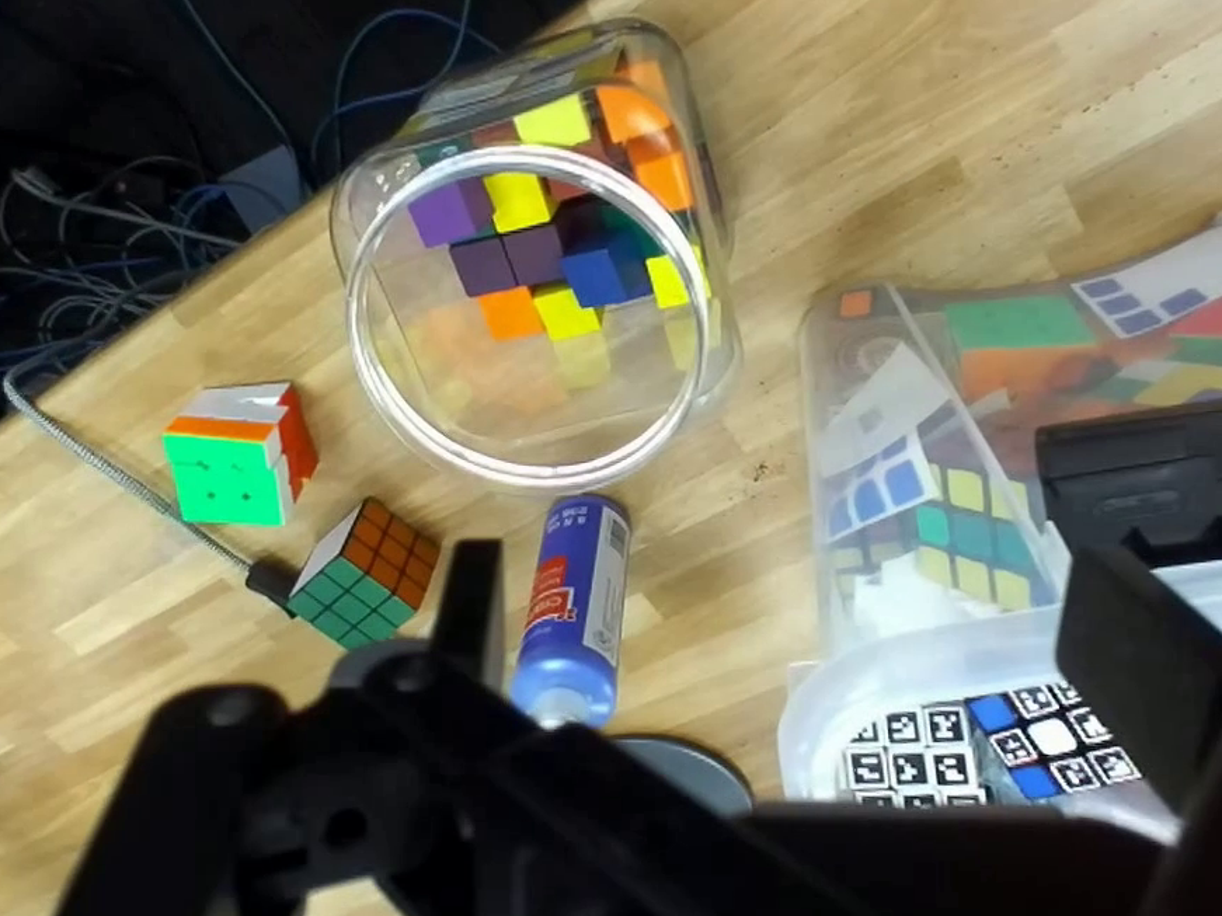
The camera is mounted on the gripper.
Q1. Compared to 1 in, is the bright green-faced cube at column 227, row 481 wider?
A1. Yes

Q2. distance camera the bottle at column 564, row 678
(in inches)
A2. Estimated at 18.6 in.

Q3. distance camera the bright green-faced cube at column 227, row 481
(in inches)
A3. 21.2 in or so.

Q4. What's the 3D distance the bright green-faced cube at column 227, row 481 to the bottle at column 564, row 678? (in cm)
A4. Roughly 21.0 cm in a straight line.

